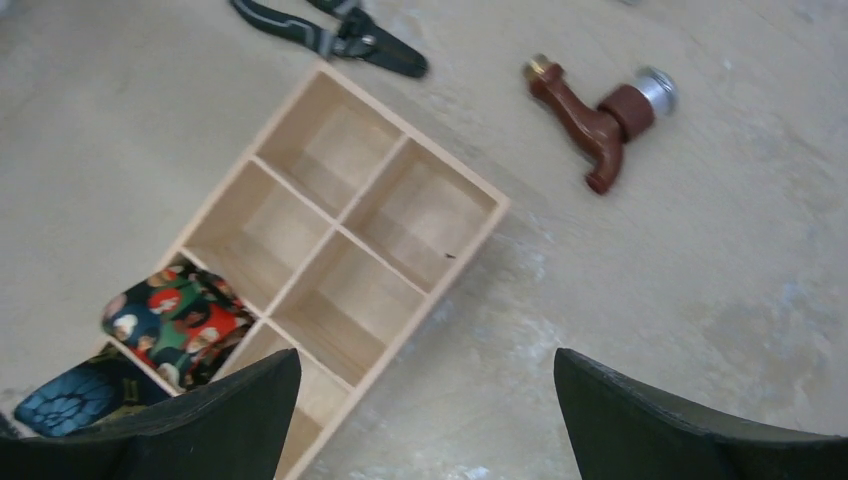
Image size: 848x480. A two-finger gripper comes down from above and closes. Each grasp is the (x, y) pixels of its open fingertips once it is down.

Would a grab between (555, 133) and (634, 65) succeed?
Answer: Yes

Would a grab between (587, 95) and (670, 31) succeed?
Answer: No

